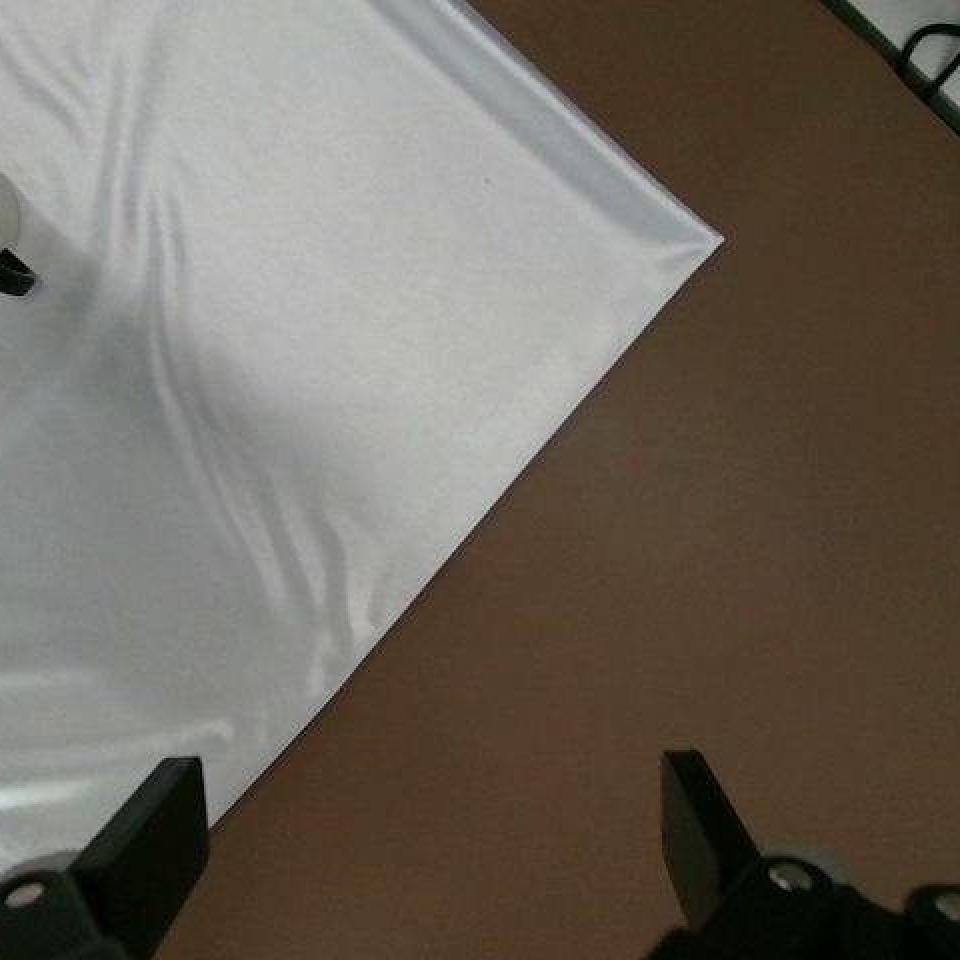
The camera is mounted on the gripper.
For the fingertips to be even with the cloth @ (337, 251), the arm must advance three hundred ninety millimetres.
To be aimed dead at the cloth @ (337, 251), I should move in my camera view up.
